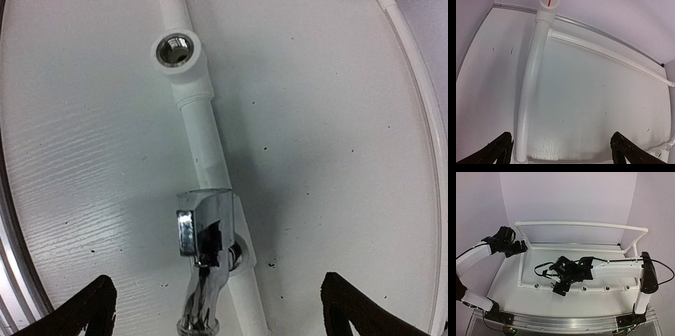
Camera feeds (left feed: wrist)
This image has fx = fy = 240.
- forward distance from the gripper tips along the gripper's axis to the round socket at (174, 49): 118 millimeters.
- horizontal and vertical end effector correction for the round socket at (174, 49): Left by 34 millimeters / up by 94 millimeters.
